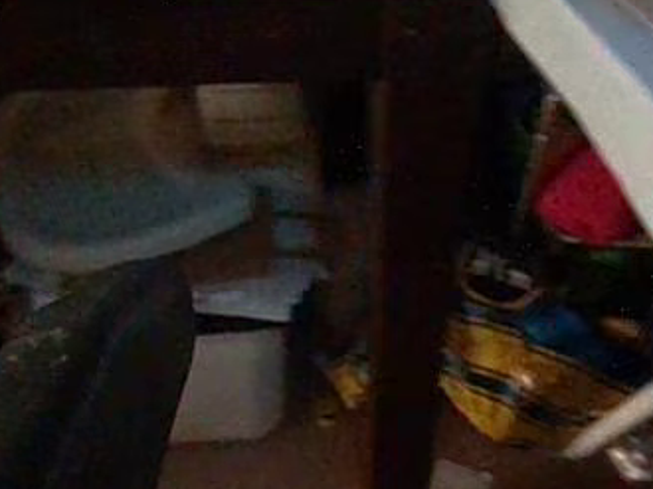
Query: Depth to point (521, 371), please.
Result: 843 mm, roughly.
Query: I'd like the distance from the camera to point (640, 103).
Result: Maybe 295 mm.
Query: is point (559, 48) further away than 800 mm from cam
Yes or no?
Result: No
Query: Could you tell me how far apart point (616, 363) and point (640, 103) really are?
Result: About 589 mm.
Query: I'd like the distance from the camera to point (351, 317).
Result: It's 930 mm away.
Query: From the camera's viewpoint, is point (129, 159) closer in than point (616, 363)? Yes or no?
Result: No
Query: Range to point (539, 299)?
Result: Point (539, 299) sits about 881 mm away.
